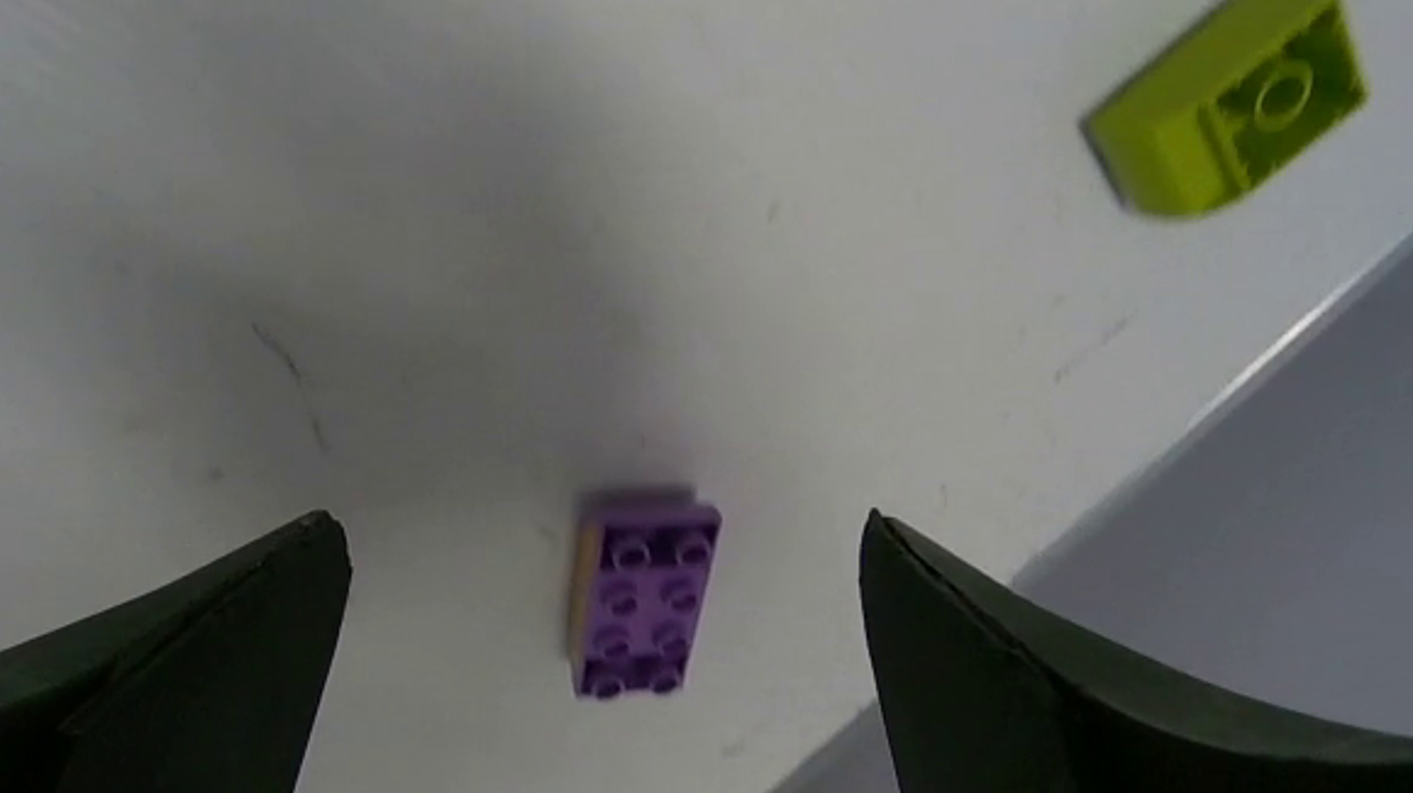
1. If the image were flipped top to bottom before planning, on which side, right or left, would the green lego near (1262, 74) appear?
right
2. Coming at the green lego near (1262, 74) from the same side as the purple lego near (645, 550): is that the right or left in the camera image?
left
